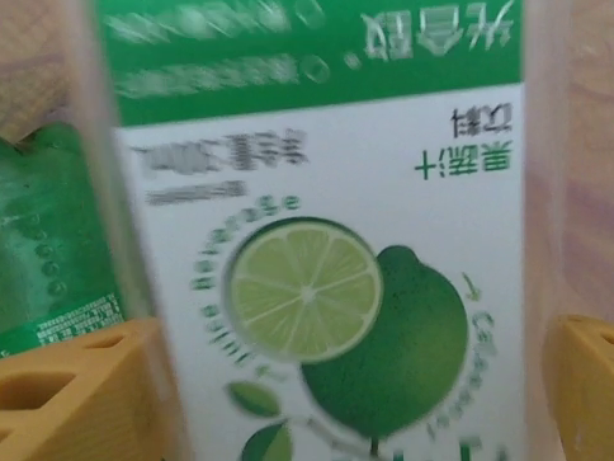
In the end effector's frame, what displacement reaches the green lime label seen at 320,133?
[A] left: 0.005 metres, up: 0.048 metres, back: 0.013 metres
[B] left: 0.005 metres, down: 0.048 metres, back: 0.013 metres
Answer: [A]
how far is the green bottle off the gripper centerline, left or right?
[A] left: 0.112 metres
[B] right: 0.112 metres
Answer: [A]
In the approach direction, what's the distance between the fingertips and the green bottle?
[A] 0.066 metres
[B] 0.035 metres
Answer: [A]
